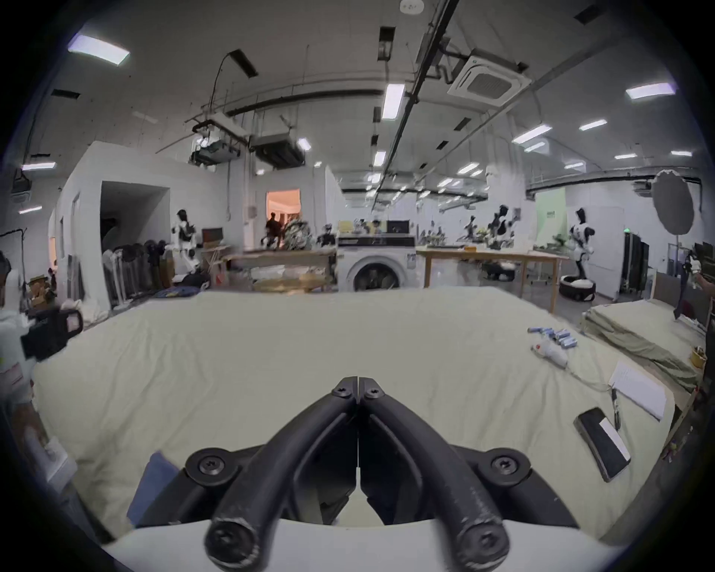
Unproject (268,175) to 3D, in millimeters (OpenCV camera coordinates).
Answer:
(-2879, -3558, 5869)

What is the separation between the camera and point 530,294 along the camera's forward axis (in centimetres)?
278.0

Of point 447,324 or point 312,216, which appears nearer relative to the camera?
point 447,324

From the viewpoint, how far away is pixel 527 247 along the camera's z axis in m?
1.61

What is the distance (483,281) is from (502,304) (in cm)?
385.8

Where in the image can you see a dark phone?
[602, 442]

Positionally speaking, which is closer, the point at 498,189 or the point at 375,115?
the point at 498,189

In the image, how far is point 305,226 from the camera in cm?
173.7

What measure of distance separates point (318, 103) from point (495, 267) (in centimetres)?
669.6

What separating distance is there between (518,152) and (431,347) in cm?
793.9

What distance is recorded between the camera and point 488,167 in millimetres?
5410

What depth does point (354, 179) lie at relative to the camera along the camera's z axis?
26.769 feet

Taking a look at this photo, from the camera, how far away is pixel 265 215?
6.17 metres

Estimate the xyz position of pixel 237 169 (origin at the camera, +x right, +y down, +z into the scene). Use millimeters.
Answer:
(-3625, -3518, 5086)

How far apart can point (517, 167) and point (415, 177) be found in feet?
13.86

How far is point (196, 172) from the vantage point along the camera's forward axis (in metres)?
4.06

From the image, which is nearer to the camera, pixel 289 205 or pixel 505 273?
pixel 505 273

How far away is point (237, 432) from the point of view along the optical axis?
0.26m
